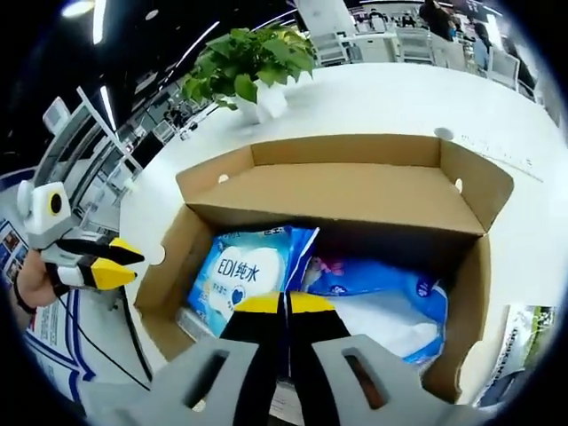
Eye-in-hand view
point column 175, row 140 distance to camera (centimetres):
105
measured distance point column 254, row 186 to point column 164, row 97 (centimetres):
637
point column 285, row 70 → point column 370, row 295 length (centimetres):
49
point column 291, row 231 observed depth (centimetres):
13
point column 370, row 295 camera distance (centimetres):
11
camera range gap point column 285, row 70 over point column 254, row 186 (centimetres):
17
